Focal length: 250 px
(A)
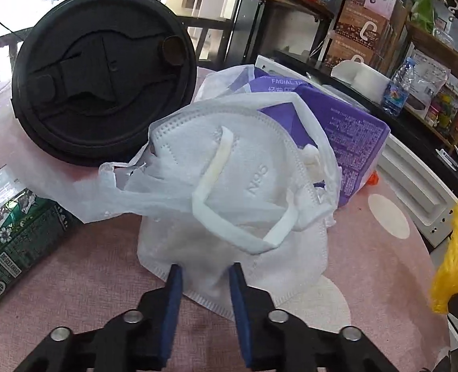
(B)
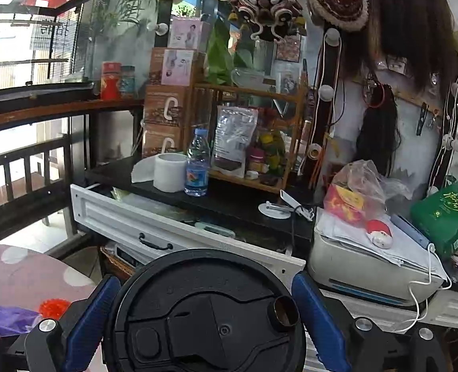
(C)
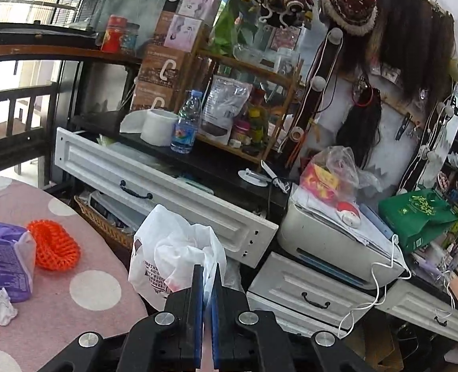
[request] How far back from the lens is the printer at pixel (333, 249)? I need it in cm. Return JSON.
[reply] {"answer_cm": 58.7}
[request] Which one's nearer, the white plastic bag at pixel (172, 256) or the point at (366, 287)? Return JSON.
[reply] {"answer": "white plastic bag at pixel (172, 256)"}
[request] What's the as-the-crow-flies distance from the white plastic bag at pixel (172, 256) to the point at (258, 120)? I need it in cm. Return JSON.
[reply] {"answer_cm": 80.9}
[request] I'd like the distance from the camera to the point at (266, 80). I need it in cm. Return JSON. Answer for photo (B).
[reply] {"answer_cm": 75.3}
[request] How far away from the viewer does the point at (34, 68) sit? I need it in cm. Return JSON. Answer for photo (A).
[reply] {"answer_cm": 6.4}
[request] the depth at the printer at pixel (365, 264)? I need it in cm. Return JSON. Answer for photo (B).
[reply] {"answer_cm": 48.9}
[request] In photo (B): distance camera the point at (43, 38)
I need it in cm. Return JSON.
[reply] {"answer_cm": 77.5}
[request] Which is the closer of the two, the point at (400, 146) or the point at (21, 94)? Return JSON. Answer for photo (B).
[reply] {"answer": "point at (21, 94)"}
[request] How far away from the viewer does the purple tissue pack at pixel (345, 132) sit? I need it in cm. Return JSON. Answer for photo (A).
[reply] {"answer_cm": 18.1}
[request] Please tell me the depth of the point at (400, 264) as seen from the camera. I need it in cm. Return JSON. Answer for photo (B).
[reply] {"answer_cm": 44.6}
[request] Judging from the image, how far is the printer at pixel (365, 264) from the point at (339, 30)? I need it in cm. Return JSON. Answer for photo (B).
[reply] {"answer_cm": 73.7}
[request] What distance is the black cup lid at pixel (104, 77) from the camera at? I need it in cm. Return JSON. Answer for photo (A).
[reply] {"answer_cm": 7.7}
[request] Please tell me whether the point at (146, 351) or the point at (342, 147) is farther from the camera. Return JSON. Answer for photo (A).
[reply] {"answer": "point at (342, 147)"}
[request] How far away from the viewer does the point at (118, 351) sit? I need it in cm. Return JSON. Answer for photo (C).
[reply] {"answer_cm": 5.9}
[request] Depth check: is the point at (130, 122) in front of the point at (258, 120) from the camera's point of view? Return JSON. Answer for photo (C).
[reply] {"answer": true}
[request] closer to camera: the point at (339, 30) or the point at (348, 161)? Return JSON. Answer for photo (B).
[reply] {"answer": "point at (339, 30)"}
